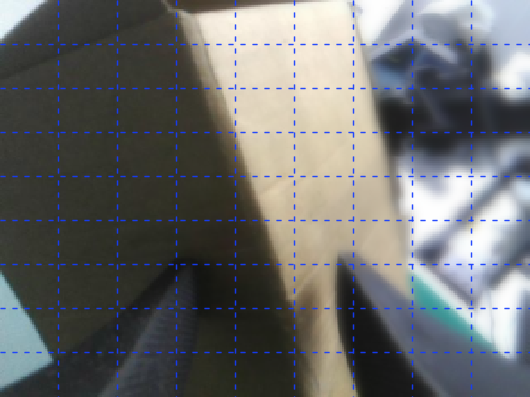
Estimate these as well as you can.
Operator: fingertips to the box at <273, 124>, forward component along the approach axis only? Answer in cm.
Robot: 1.9
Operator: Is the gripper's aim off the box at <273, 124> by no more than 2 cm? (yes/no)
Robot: No.
